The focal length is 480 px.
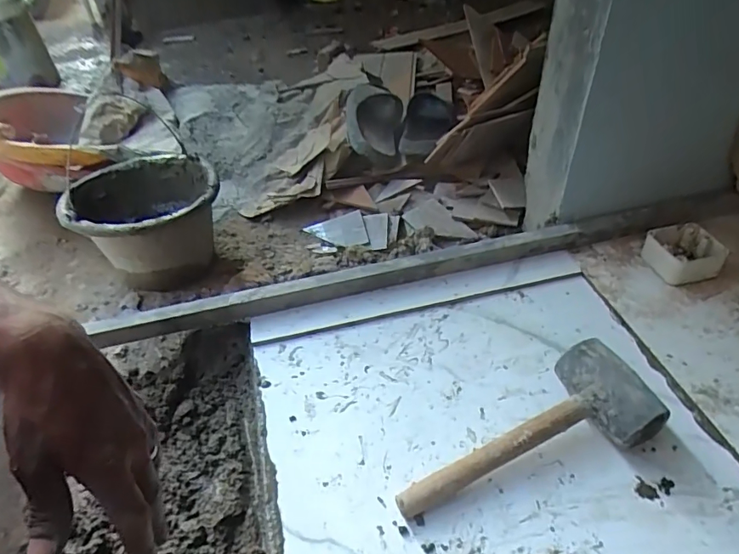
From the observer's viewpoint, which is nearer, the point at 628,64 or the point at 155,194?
the point at 628,64

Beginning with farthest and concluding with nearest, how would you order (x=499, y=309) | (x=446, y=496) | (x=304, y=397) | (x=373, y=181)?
1. (x=373, y=181)
2. (x=499, y=309)
3. (x=304, y=397)
4. (x=446, y=496)

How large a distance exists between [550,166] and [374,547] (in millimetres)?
595

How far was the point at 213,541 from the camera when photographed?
0.518 metres

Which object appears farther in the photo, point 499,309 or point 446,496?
point 499,309

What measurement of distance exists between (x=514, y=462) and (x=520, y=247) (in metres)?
0.342

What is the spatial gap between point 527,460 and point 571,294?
27.7 centimetres

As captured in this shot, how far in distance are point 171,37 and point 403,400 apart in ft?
6.074

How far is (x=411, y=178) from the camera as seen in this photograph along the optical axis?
1.019 m

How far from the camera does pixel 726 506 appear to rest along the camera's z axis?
476mm

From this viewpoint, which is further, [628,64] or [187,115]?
[187,115]

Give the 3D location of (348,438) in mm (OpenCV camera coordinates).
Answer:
(-25, 190, 558)

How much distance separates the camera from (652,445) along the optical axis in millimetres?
528

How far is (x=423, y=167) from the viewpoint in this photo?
3.283 ft

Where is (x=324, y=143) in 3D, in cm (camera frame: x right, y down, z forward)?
(-9.8, -29.2, 103.7)

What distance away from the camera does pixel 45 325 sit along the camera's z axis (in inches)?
11.33

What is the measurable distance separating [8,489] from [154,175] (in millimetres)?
548

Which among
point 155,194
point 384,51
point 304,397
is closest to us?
point 304,397

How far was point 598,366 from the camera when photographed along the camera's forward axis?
524 mm

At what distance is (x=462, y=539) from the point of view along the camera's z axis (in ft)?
1.548

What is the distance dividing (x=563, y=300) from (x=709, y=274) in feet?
0.681

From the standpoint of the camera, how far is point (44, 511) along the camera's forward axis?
27.4cm

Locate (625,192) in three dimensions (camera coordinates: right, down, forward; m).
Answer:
(0.408, -0.135, 0.758)
